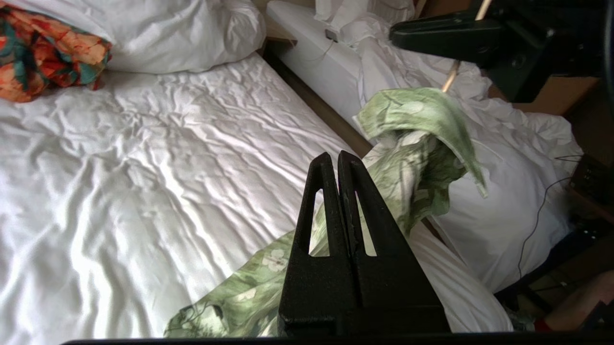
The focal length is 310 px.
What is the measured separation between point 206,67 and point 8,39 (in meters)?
0.46

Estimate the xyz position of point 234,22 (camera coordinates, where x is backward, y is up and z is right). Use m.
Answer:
(-1.046, 0.522, -0.248)

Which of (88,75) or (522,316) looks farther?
(522,316)

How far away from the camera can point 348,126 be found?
1715 mm

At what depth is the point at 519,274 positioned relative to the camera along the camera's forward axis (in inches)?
47.09

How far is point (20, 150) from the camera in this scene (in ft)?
1.75

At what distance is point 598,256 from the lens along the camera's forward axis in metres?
1.16

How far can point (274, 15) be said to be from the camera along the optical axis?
198.1cm

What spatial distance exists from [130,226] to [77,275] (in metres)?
0.10

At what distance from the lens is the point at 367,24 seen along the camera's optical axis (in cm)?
171.1

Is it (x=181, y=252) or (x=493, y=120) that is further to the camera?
(x=493, y=120)

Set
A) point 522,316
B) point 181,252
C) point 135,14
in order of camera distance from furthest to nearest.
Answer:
point 522,316 → point 135,14 → point 181,252

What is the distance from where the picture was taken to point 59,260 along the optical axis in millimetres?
430

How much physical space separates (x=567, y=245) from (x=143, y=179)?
1.46 m

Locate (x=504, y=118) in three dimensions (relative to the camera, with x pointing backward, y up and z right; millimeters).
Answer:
(-1623, 305, 1042)

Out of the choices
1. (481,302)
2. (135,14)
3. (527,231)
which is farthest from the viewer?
(527,231)

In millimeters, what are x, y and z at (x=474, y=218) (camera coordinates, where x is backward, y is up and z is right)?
(-1214, -170, 659)

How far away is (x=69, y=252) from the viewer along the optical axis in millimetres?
442

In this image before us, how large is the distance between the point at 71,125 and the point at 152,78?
280 millimetres

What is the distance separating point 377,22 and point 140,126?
1491 mm

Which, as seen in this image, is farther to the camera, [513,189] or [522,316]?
[522,316]

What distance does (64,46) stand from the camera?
0.66 m

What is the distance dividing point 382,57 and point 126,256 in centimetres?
145.4
